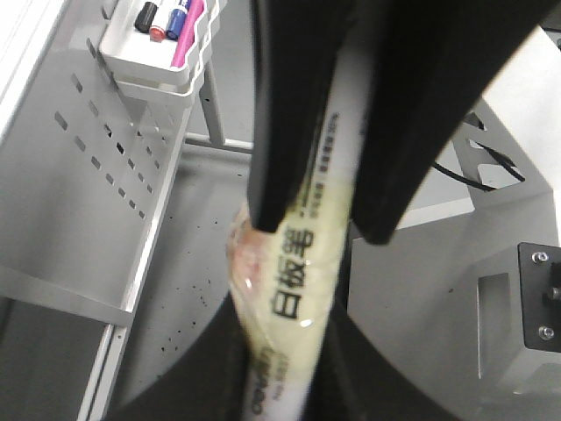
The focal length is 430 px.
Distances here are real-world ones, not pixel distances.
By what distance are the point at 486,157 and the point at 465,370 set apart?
22.9 cm

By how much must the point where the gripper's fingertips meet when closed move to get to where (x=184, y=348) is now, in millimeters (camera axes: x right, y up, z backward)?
(-228, -334, -911)

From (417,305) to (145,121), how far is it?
0.446m

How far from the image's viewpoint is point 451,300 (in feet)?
1.715

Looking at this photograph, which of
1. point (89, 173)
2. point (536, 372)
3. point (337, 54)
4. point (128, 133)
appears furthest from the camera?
point (128, 133)

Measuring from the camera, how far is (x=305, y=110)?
66 millimetres

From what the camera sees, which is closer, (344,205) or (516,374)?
(344,205)

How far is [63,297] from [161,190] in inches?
11.34

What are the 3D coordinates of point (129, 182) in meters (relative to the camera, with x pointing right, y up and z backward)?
(-0.195, 0.013, -0.557)

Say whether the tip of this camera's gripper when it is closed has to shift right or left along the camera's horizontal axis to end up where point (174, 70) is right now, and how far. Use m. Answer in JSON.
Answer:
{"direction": "left", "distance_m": 0.104}

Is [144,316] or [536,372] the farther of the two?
[144,316]

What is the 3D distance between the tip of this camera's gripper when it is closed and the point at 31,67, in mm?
214

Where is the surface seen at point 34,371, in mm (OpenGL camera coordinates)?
(-552, -399, -978)

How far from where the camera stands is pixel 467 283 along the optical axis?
50.1cm

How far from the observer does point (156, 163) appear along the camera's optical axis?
0.656 metres

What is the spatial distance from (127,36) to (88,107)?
0.088 m

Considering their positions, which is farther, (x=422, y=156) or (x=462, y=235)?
(x=462, y=235)

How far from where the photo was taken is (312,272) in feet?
0.287

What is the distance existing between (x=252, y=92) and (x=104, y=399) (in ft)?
3.153

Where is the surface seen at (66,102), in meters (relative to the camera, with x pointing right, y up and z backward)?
(-0.188, 0.079, -0.381)

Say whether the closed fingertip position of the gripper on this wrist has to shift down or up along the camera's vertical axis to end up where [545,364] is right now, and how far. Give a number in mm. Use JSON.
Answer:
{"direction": "down", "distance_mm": 85}

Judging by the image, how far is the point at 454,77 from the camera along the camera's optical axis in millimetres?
66

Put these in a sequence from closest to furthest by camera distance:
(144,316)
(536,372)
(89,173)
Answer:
(536,372), (89,173), (144,316)

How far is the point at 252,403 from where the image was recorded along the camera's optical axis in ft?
0.299

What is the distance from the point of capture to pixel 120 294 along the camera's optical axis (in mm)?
599

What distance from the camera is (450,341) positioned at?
19.81 inches
